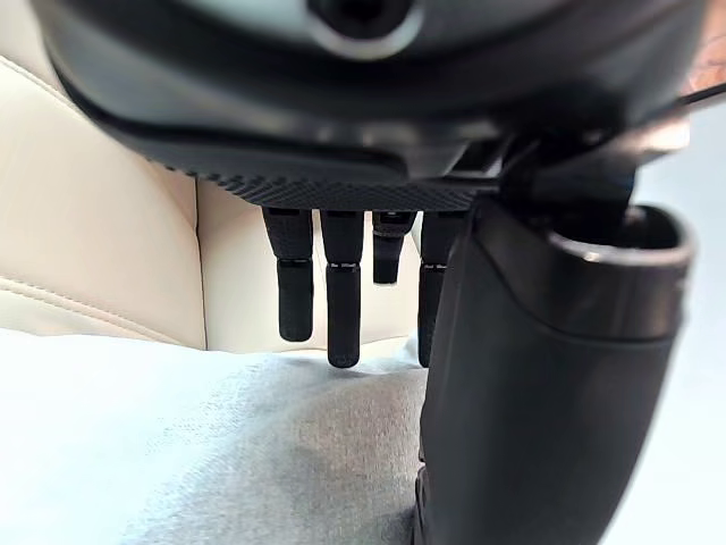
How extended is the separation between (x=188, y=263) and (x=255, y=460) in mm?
359

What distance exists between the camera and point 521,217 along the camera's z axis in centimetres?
4.9

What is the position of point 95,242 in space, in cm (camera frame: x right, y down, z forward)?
(-24.3, -4.3, 29.2)

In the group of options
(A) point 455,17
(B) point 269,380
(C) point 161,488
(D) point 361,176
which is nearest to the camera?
(A) point 455,17

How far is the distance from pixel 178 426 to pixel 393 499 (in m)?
0.080

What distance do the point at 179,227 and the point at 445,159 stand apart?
1.403 feet

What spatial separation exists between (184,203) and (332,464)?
0.422m

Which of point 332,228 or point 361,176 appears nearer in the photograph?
point 361,176

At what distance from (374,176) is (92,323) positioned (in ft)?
1.025

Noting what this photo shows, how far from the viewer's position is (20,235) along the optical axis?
0.778 ft

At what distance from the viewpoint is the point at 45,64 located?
286 millimetres

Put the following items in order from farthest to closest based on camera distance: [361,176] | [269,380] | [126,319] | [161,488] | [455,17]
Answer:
[126,319] > [269,380] > [161,488] > [361,176] > [455,17]

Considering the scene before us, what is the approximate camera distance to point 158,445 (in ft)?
0.381

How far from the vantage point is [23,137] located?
255mm

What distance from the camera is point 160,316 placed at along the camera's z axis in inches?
13.35

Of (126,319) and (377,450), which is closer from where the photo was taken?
(377,450)

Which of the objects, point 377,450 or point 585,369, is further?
point 377,450

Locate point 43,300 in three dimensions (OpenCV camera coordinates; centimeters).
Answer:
(-24.0, 0.6, 24.1)

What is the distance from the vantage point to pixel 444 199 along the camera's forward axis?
71 mm

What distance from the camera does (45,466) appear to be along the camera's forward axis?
0.366 feet

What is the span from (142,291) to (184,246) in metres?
0.092

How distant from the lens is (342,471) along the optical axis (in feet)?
0.337

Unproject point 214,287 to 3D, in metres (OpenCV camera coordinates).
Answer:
(-0.202, -0.005, 0.423)
